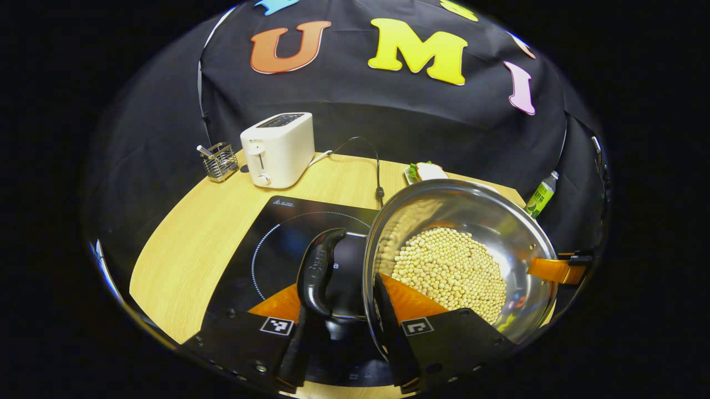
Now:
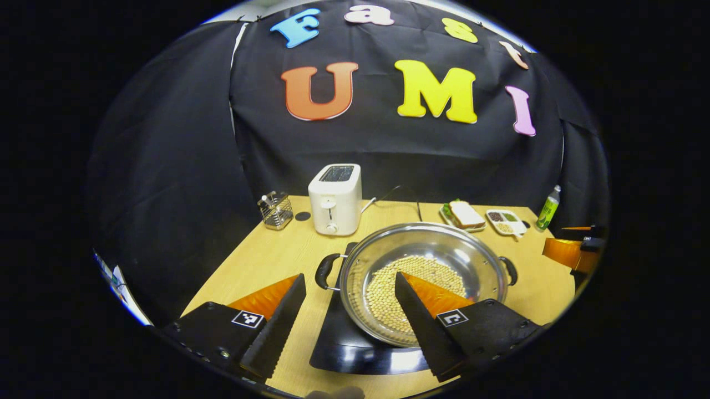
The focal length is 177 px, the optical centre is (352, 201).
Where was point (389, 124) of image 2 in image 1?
[357, 75]
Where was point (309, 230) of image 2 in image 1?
[248, 182]
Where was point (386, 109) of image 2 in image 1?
[356, 61]
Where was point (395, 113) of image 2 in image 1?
[365, 65]
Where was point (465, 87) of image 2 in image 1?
[453, 50]
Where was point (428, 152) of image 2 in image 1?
[400, 107]
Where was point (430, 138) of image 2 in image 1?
[405, 93]
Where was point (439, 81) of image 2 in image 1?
[422, 40]
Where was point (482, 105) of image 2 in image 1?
[473, 70]
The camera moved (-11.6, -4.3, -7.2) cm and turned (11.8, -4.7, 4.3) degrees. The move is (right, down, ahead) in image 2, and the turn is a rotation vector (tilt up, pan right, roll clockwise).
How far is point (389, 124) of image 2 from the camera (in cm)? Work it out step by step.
Same point in image 1: (357, 75)
Lens distortion: too large to triangulate
Estimated depth: about 59.5 cm
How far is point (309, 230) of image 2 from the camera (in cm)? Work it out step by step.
Same point in image 1: (248, 182)
Lens distortion: too large to triangulate
Estimated depth: about 50.6 cm
